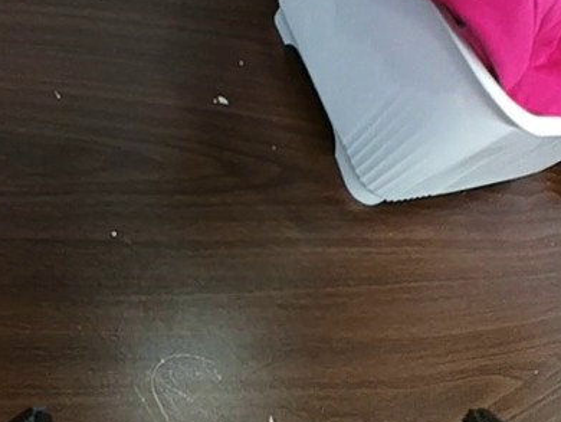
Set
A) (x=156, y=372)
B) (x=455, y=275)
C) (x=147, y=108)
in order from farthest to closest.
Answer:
(x=455, y=275), (x=147, y=108), (x=156, y=372)

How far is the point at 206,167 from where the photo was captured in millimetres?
339

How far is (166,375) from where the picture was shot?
269 millimetres

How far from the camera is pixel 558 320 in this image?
453 mm

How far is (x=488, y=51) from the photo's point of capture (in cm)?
22.8

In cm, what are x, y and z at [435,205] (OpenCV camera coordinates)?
(14.3, -0.5, 43.1)

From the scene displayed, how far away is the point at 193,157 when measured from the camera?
1.107 ft

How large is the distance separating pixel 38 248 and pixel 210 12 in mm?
261

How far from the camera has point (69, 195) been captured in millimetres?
285

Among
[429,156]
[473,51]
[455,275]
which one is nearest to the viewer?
[473,51]

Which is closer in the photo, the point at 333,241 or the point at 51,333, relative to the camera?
the point at 51,333

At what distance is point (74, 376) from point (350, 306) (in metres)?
0.20

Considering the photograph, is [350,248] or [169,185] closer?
[169,185]

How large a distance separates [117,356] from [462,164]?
0.848ft

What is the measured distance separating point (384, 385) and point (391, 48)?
23.4 centimetres

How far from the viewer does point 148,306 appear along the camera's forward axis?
0.28 meters

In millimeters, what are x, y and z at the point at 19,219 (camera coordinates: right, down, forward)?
(-158, 6, 265)

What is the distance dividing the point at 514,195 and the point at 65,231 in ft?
1.49

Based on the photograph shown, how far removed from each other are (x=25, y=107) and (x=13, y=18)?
88 millimetres

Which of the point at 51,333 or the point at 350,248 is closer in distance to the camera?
the point at 51,333

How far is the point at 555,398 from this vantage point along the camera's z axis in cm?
40.7

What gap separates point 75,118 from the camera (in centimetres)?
30.8

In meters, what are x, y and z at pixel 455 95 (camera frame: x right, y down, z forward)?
(0.102, -0.066, 0.263)
